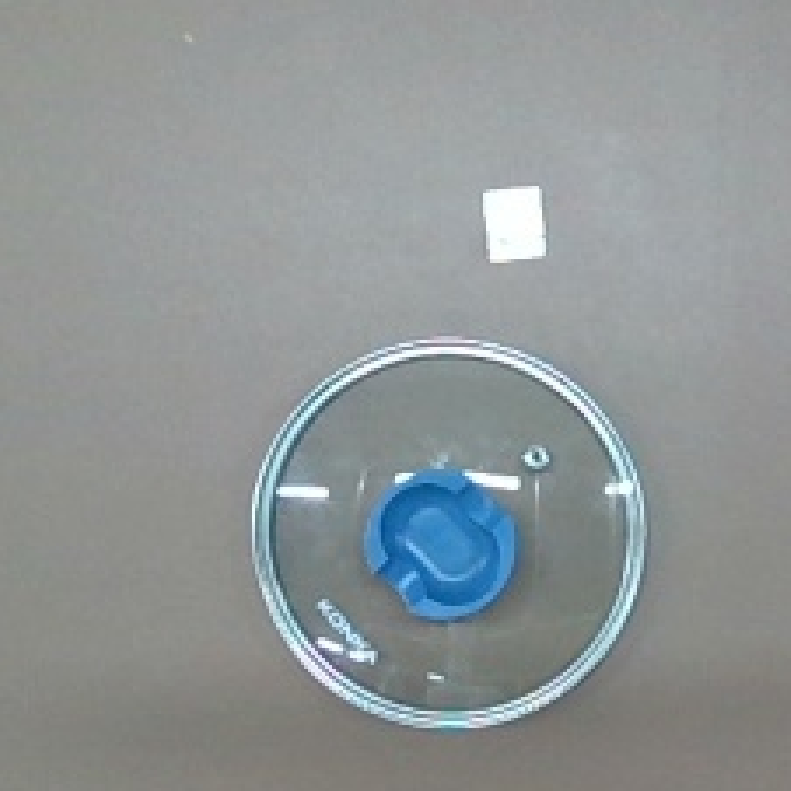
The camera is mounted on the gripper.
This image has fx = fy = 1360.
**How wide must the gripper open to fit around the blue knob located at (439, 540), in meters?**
0.061

